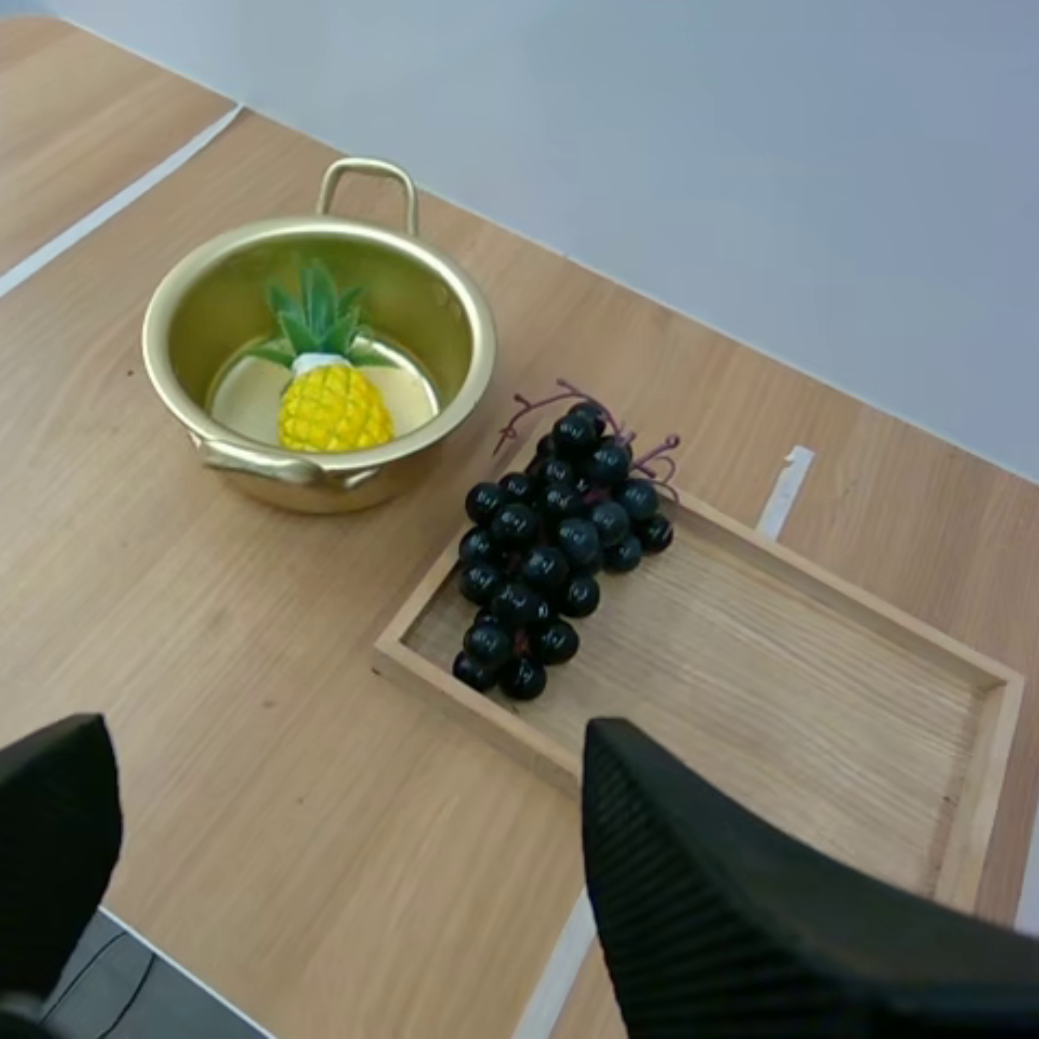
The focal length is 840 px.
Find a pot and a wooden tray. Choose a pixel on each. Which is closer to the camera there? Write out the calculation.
Pot: at (427, 308), depth ≈ 44.4 cm
Wooden tray: at (840, 715), depth ≈ 38.6 cm
Comparison: 38.6 < 44.4
Answer: wooden tray
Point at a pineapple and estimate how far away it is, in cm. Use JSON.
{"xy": [332, 401], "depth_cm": 39.6}
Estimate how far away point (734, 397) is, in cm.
49.8
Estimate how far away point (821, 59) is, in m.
0.39
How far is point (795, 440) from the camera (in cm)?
48.4
